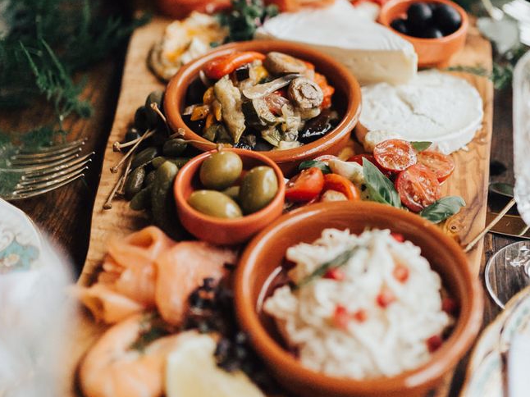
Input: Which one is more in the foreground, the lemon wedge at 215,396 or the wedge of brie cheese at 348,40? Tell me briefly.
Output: The nearer one is the lemon wedge.
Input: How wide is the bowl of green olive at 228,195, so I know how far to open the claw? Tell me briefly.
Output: I'd estimate 72 mm.
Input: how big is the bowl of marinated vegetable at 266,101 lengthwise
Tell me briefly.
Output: close to 143 mm
